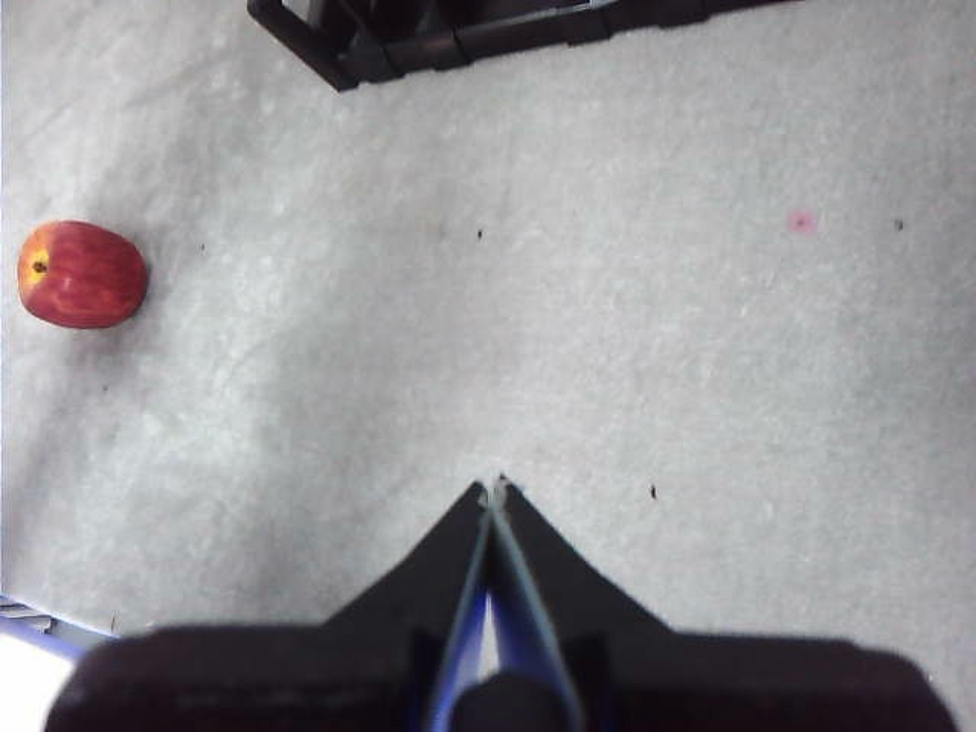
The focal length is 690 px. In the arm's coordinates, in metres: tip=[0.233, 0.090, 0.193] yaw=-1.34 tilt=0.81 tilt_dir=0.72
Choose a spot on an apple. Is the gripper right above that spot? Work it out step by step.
Apple: pixel (83, 278)
Going straight down, the gripper lands at: (691, 552)
Gap right in the image: about -0.357 m
Gap up in the image: about 0.173 m
Image right, in the arm's axes = (cos(yaw), sin(yaw)) = (cos(-1.34), sin(-1.34)) = (0.229, -0.973)
Image up, in the arm's axes = (-sin(yaw), cos(yaw)) = (0.973, 0.229)
Move = gap right * image right + gap up * image up = -0.357 * (0.229, -0.973) + 0.173 * (0.973, 0.229) = (0.087, 0.387) m
New position = tip + move = (0.233, 0.090) + (0.087, 0.387) = (0.320, 0.477) m
Length of the move = sqrt(0.087^2 + 0.387^2) = 0.397 m
Lined up (within 0.02 m)? 0.397 >= 0.02, so no
